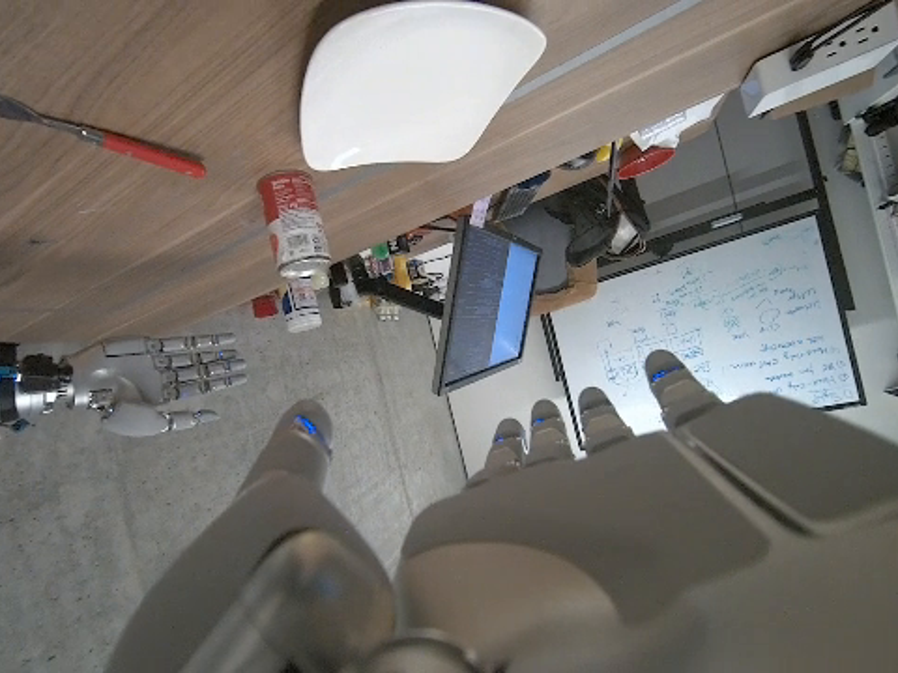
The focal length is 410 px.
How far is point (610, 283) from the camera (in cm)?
211.2
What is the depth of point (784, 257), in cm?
184.0
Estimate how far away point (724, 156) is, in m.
2.061
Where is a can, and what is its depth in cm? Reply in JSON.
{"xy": [287, 193], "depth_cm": 48.7}
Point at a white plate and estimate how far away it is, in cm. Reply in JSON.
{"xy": [416, 68], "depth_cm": 36.6}
